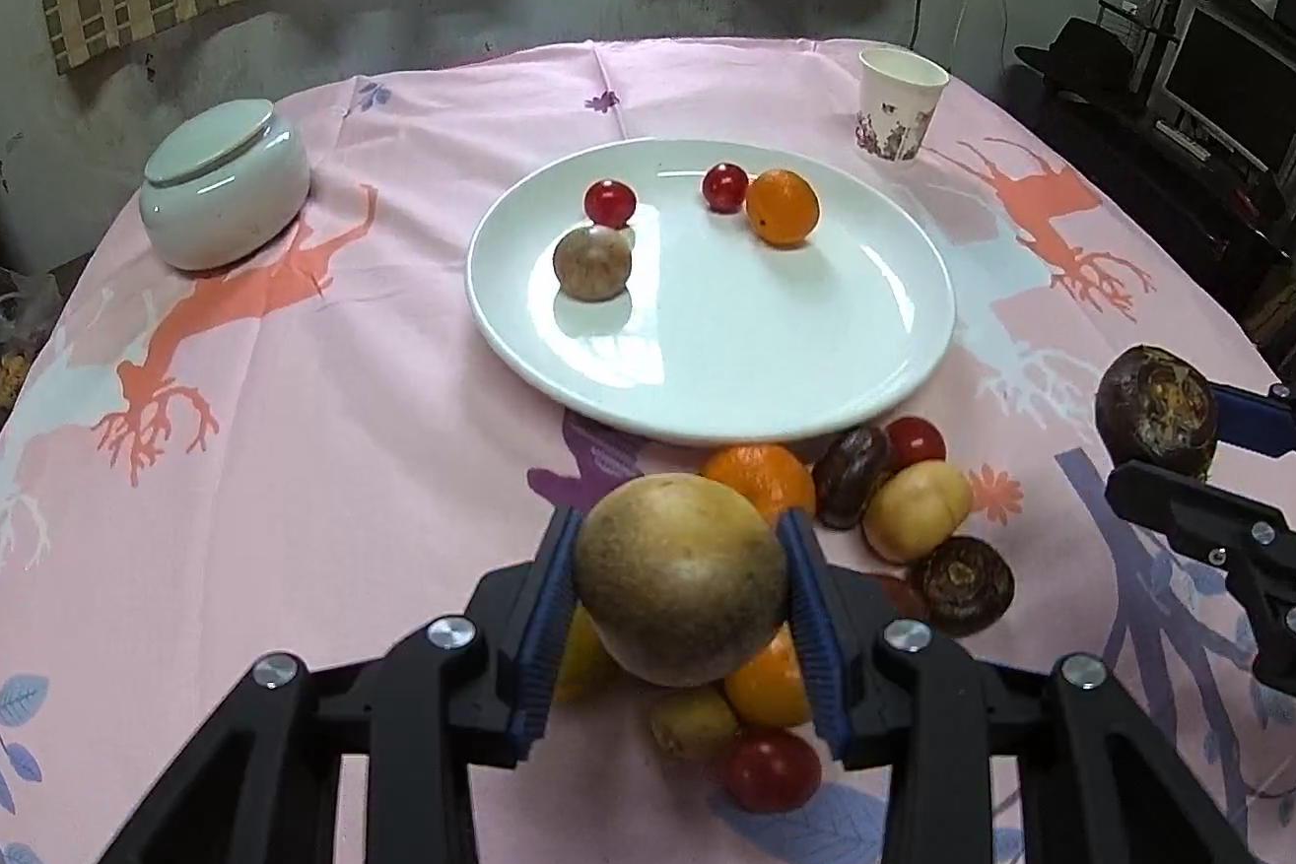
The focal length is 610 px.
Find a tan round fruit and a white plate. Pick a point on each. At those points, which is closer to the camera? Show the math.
Tan round fruit: at (680, 578), depth ≈ 9.6 cm
White plate: at (875, 371), depth ≈ 28.7 cm
Comparison: 9.6 < 28.7
Closer: tan round fruit
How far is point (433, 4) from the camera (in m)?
0.82
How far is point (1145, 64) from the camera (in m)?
1.09
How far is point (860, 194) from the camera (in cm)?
36.7
